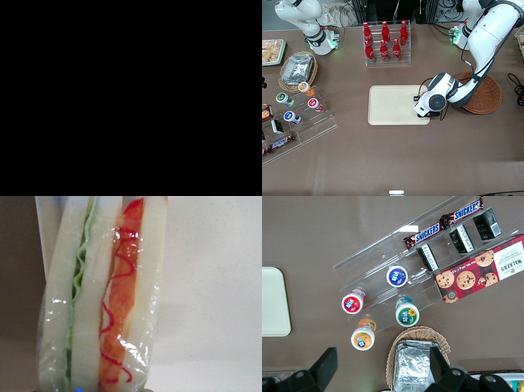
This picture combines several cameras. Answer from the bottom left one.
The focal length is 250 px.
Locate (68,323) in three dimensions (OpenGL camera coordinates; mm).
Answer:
(-29, -13, -111)

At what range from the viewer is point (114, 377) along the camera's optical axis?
0.350 feet

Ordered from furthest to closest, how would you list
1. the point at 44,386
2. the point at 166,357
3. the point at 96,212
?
the point at 166,357 > the point at 96,212 > the point at 44,386

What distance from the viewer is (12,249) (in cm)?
16.3

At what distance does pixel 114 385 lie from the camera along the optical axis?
0.348ft

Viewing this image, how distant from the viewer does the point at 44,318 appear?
0.11m

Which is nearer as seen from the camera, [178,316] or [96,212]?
[96,212]

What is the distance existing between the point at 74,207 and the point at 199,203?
7.3cm

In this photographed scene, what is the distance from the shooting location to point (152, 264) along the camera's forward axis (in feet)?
0.40

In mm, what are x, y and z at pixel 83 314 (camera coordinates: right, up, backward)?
(-22, -9, -112)

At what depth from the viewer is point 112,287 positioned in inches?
4.52

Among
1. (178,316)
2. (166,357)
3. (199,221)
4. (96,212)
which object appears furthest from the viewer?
(166,357)

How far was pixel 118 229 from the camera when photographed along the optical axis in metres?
0.12

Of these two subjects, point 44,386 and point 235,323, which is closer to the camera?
point 44,386

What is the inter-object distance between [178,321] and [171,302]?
0.02 meters

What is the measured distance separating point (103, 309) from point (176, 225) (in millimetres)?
77

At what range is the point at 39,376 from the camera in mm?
107

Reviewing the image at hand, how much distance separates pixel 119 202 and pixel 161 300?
0.08 meters

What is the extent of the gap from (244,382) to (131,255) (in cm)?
19.9

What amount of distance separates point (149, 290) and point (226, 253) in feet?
0.25

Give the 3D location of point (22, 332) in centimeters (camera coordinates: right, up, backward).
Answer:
(-9.1, -3.3, -20.4)

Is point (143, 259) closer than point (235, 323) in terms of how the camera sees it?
Yes

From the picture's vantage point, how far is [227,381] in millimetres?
244
